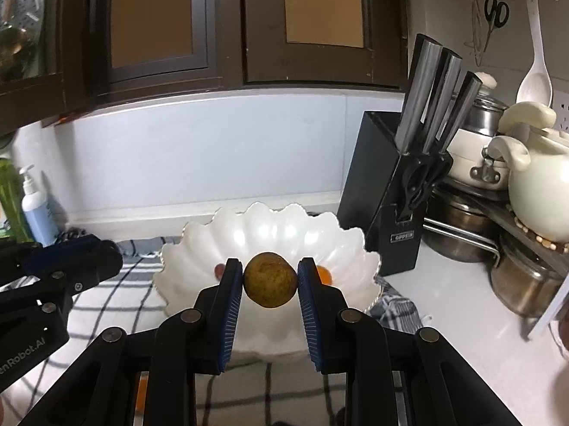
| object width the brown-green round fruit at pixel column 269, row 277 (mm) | 25 |
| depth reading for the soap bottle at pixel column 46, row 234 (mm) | 386 |
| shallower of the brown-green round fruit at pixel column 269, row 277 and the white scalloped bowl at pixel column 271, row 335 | brown-green round fruit |
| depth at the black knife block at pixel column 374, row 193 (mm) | 336 |
